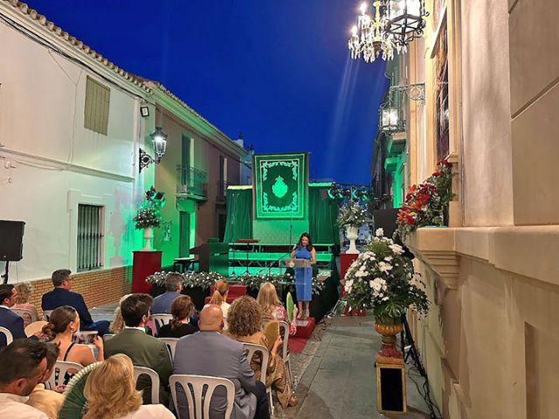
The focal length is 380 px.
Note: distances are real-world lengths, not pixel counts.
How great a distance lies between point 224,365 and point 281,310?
157cm

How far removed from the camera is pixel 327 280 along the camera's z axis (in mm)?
7676

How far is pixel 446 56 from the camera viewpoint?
2887mm

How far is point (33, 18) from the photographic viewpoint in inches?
256

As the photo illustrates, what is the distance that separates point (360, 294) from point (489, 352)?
4.45 ft

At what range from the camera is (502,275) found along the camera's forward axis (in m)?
1.64

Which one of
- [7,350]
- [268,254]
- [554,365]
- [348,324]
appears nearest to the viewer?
[554,365]

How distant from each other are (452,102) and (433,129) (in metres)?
1.08

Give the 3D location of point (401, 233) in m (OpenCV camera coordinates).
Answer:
(1.20, 0.24, 3.71)

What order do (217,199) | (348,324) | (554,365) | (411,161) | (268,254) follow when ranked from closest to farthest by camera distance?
(554,365)
(411,161)
(348,324)
(268,254)
(217,199)

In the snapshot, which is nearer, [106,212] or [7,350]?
[7,350]

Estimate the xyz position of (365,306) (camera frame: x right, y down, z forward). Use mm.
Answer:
(720, 815, 3154)

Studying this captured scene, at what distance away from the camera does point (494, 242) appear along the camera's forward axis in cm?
149

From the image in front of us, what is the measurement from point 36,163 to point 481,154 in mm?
7225

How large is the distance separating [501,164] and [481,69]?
624mm

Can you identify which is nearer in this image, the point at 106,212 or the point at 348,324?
the point at 348,324

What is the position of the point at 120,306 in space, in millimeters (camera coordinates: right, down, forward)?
(-1091, 671, 2594)

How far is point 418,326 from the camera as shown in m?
4.93

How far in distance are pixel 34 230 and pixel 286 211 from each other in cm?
734

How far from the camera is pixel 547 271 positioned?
0.99 m

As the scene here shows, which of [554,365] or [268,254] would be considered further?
[268,254]

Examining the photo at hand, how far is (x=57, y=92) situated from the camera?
725cm

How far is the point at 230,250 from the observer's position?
12.3m
